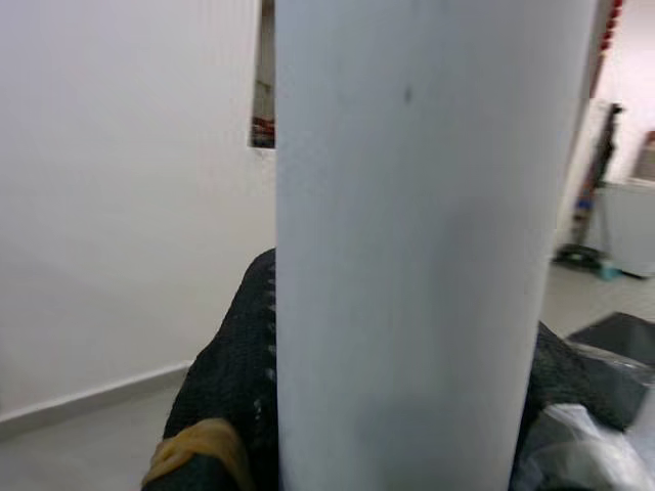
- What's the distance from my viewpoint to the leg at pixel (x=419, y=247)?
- 2.1 inches
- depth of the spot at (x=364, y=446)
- 2.4 inches
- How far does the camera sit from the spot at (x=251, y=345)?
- 2.5 inches
